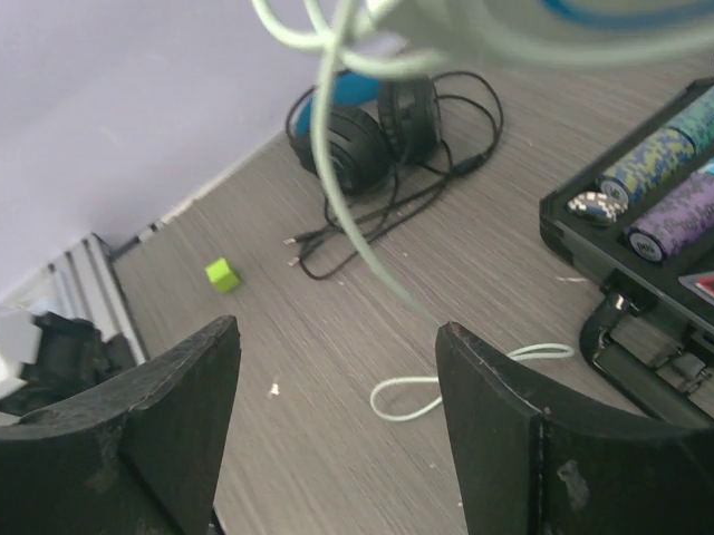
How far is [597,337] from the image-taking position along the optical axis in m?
0.37

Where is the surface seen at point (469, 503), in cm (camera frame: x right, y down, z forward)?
(2.6, 5.5, 11.1)

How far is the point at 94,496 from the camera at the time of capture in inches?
2.48

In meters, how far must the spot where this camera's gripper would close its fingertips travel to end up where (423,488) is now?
0.28

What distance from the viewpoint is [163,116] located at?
25.94 inches

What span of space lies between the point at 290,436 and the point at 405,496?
11.7cm

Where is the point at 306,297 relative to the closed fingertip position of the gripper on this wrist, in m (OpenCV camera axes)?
(-0.048, 0.012, 0.367)

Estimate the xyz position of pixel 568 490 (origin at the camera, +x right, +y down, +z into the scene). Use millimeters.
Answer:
(28, 29, 63)

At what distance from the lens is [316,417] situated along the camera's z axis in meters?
0.44

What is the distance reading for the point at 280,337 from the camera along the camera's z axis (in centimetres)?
49.8

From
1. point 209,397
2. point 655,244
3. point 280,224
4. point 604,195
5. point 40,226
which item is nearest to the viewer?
point 209,397

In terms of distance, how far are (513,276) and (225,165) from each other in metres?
0.49

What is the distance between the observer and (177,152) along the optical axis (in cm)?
70.0

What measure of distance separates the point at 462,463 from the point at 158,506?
69 millimetres

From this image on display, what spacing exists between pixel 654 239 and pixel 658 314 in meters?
0.06

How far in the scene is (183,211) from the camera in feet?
2.18

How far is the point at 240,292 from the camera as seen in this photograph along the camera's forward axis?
54.8 centimetres

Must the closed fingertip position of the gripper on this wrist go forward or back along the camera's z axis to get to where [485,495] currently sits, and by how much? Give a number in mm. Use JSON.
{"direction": "back", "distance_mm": 50}

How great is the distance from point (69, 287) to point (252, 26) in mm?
436

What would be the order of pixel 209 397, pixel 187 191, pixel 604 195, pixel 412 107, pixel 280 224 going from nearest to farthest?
pixel 209 397 < pixel 604 195 < pixel 412 107 < pixel 280 224 < pixel 187 191

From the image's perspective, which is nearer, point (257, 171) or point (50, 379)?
point (50, 379)

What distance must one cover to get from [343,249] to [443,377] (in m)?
0.40

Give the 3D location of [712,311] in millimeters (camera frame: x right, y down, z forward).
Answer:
(245, 30, 335)

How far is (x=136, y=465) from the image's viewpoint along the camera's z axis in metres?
0.08

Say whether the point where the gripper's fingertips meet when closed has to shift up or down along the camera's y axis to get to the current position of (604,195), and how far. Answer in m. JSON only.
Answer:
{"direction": "up", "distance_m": 0.078}

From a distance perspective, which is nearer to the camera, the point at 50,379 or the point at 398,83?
the point at 50,379

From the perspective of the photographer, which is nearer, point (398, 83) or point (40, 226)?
point (398, 83)
